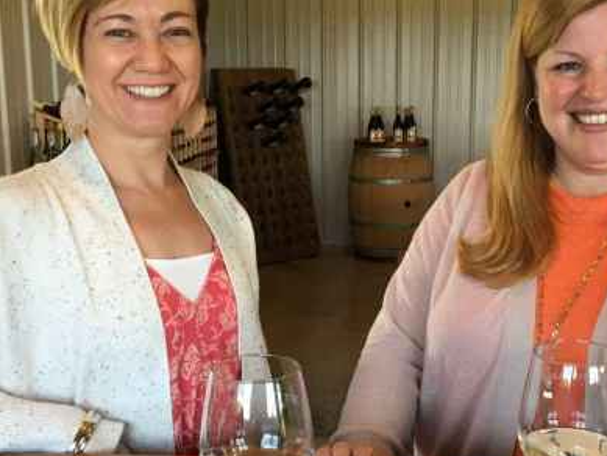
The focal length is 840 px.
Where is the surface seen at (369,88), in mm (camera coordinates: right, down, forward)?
(551, -1165, 7033)

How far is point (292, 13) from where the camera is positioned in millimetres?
6989

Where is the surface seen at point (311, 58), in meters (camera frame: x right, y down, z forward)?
(0.07, -1.40, 7.02)

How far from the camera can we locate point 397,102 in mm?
7041

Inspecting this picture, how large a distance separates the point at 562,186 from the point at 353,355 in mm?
2900

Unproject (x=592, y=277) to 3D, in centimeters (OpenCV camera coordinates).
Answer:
(55, 9, 156)

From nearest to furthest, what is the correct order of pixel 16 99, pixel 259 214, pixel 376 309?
1. pixel 16 99
2. pixel 376 309
3. pixel 259 214

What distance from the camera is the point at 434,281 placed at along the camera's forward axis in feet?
5.52

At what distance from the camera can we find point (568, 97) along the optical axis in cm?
155

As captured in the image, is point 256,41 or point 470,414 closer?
point 470,414

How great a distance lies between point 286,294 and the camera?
575 centimetres

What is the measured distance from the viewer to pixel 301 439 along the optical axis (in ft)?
2.76

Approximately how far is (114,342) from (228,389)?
2.10 ft

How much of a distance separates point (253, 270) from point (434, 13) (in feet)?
18.3

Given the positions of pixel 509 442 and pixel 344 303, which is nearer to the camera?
pixel 509 442

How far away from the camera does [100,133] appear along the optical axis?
1.61 meters

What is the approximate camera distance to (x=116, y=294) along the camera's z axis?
1432mm

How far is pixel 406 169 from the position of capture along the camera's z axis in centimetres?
626

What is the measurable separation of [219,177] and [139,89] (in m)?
4.85

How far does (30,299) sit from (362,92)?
5.87m

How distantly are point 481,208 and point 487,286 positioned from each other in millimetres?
212

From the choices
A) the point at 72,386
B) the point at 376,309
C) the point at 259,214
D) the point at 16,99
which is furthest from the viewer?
the point at 259,214

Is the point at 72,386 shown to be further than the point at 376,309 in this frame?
No
